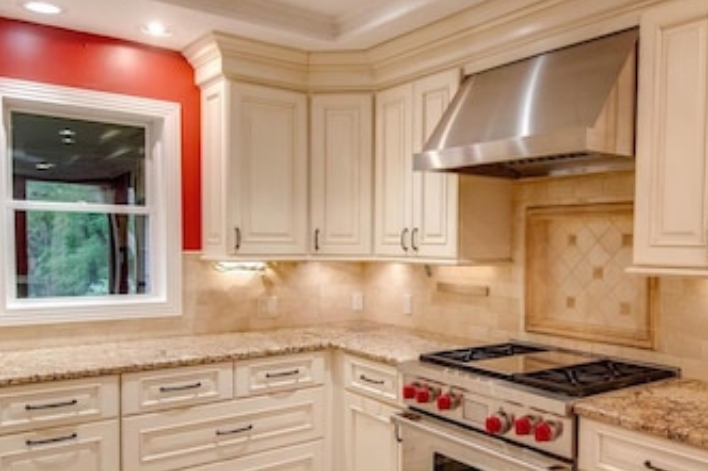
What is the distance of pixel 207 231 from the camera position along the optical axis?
3.91 meters

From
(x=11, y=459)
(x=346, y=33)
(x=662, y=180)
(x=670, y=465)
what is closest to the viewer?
(x=670, y=465)

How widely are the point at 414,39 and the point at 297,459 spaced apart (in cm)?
225

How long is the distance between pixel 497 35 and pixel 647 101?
890 mm

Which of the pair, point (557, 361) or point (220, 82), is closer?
point (557, 361)

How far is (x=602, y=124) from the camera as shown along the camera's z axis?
2449 mm

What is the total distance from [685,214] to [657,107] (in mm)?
407

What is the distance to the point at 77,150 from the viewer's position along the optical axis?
149 inches

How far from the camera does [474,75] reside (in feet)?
10.8

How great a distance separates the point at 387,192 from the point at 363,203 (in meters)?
0.19

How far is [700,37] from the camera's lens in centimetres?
230

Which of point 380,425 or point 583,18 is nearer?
point 583,18

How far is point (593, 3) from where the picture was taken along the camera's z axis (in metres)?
2.69

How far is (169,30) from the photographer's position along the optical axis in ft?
11.7

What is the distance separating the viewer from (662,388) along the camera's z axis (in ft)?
7.97

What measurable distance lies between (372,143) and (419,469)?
187cm

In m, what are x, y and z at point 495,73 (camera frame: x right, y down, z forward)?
(0.66, -0.73, 3.12)

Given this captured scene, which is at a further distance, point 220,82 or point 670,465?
point 220,82

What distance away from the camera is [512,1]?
299cm

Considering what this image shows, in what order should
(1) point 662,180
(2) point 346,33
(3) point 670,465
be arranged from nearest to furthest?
1. (3) point 670,465
2. (1) point 662,180
3. (2) point 346,33

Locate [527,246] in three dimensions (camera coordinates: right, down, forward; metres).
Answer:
(0.88, 0.06, 3.37)

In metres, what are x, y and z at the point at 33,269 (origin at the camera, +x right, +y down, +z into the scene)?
(-1.61, 0.18, 3.59)

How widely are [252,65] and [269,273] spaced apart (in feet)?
3.95
